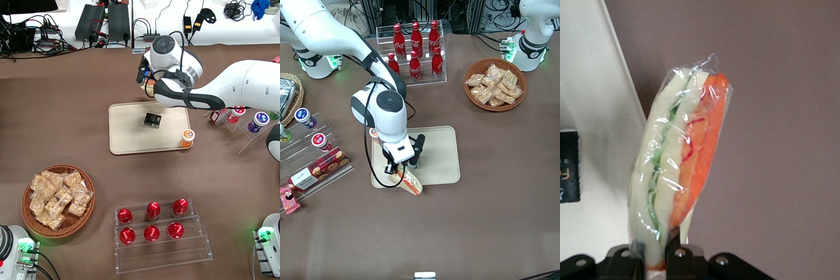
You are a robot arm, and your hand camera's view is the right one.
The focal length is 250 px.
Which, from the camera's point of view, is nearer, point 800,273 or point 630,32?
point 630,32

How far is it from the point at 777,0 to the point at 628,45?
0.663ft

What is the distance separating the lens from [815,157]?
0.384 m

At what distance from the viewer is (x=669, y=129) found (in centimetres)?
16.0

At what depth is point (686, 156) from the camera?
15.6 centimetres

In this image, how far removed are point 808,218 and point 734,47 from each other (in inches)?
10.78

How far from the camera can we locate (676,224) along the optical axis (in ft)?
0.461

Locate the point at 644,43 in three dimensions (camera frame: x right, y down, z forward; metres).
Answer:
(-0.062, -0.109, 0.280)

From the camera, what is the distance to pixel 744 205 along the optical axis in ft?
1.145

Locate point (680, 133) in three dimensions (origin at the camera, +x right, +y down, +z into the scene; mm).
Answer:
(-13, -4, 160)

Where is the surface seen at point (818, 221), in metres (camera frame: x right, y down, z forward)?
(0.182, 0.127, 0.400)

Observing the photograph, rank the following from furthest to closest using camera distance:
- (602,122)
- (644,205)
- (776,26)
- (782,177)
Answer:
(782,177)
(776,26)
(602,122)
(644,205)

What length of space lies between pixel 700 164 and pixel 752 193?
0.695ft

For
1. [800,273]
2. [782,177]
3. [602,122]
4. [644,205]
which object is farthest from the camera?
[800,273]

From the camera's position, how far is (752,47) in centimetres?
32.8

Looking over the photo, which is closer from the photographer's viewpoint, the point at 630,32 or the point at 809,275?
the point at 630,32

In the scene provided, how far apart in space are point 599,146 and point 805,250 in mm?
344

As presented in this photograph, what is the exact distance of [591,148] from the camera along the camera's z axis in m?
0.269

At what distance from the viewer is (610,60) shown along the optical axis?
268 mm

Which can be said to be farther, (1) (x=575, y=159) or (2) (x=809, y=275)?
(2) (x=809, y=275)

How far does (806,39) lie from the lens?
0.355 meters

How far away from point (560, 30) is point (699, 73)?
0.564 ft

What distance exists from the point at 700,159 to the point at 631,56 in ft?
0.570
